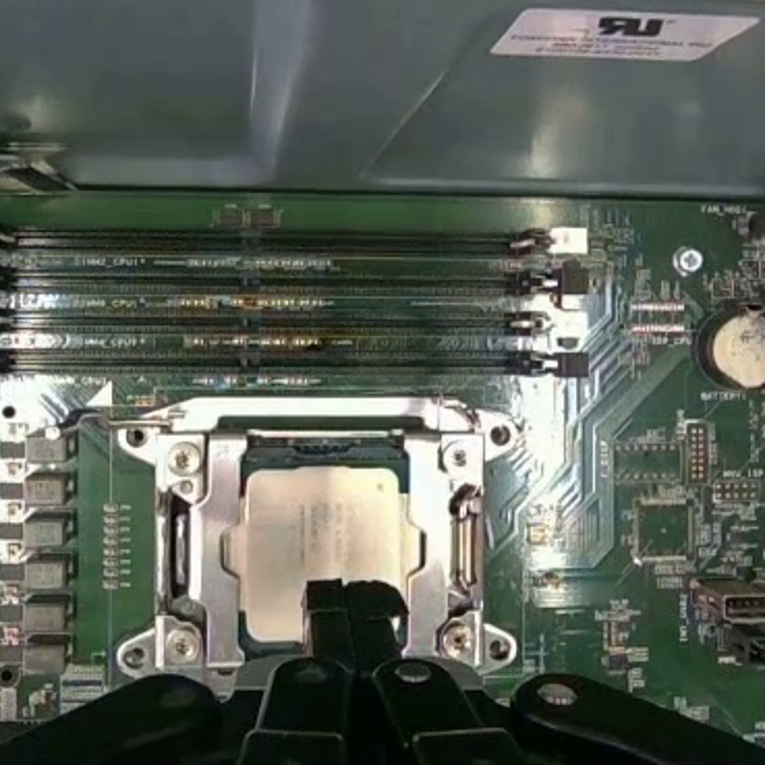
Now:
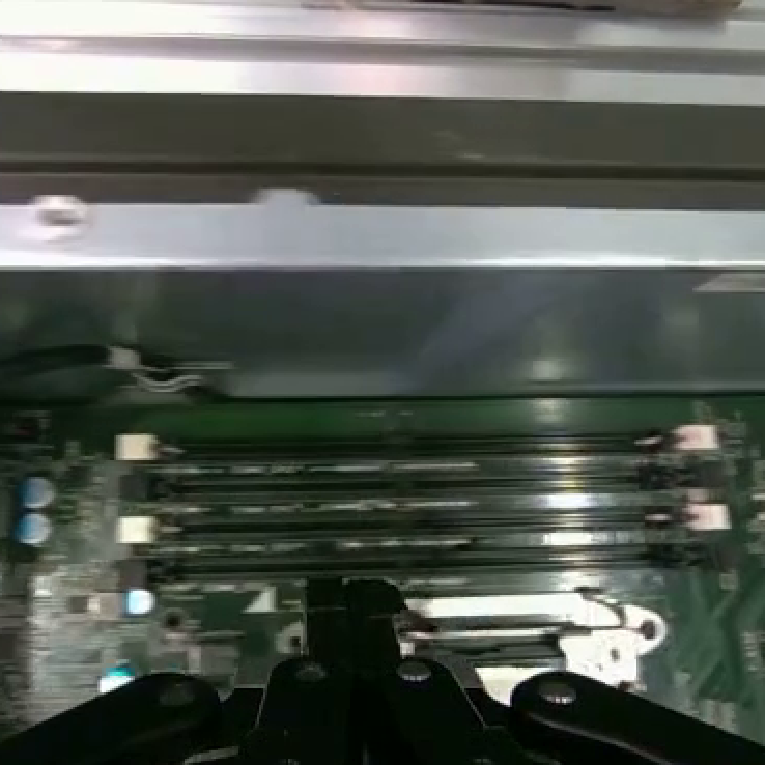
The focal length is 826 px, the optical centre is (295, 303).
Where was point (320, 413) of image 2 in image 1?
[168, 204]
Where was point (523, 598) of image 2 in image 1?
[372, 400]
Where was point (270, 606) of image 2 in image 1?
[110, 400]
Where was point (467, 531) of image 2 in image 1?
[319, 332]
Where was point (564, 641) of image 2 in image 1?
[410, 443]
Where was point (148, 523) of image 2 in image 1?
out of view
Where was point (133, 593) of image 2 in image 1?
out of view
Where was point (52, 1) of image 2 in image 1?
out of view
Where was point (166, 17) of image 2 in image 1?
out of view
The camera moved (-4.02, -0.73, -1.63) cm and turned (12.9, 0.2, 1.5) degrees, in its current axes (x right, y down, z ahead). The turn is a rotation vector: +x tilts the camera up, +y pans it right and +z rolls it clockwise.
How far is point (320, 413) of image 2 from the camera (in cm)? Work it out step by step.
In image 1: (168, 204)
Lens distortion: small
With the camera's turn undone = (168, 204) rotated by (-12.9, -0.2, -1.5) degrees = (165, 394)
Parallax in x = 165 - 320 = -155 px
Pixels from centre = 165 - 295 = -130 px
Depth = (focal length * move right - pixels from centre * move ahead) / parallax = (826 * (-4.02) - (-130) * (-1.63)) / (-155) = (-3320.52 - 211.9) / (-155) = -3532.42 / (-155) = 22.8 cm
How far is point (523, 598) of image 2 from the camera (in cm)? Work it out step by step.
In image 1: (372, 400)
Lens distortion: small
With the camera's turn undone = (372, 400) rotated by (-12.9, -0.2, -1.5) degrees = (378, 595)
Parallax in x = 378 - 523 = -145 px
Pixels from centre = 378 - 295 = 83 px
Depth = (focal length * move right - pixels from centre * move ahead) / parallax = (826 * (-4.02) - 83 * (-1.63)) / (-145) = (-3320.52 - (-135.29)) / (-145) = -3185.23 / (-145) = 22.0 cm
